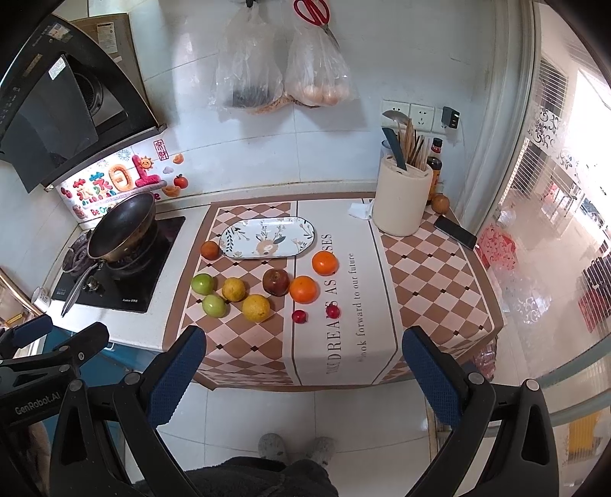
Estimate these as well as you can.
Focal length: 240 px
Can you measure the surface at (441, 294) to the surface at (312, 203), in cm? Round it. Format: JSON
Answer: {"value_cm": 50}
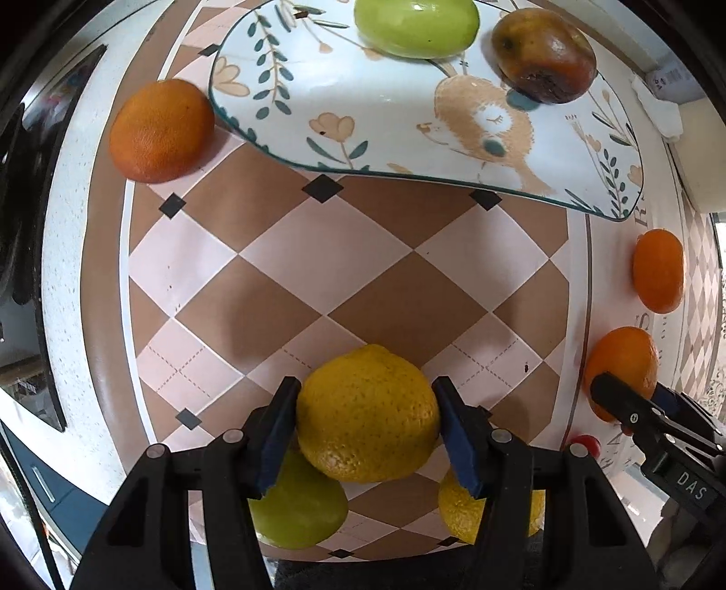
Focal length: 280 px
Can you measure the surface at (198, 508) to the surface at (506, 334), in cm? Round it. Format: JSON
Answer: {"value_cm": 24}
